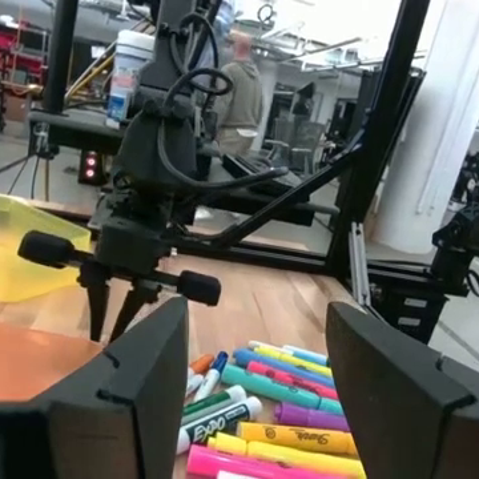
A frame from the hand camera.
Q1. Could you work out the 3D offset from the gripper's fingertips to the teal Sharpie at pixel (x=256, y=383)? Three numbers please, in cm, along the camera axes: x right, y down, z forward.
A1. 2.1, 11.2, 29.3

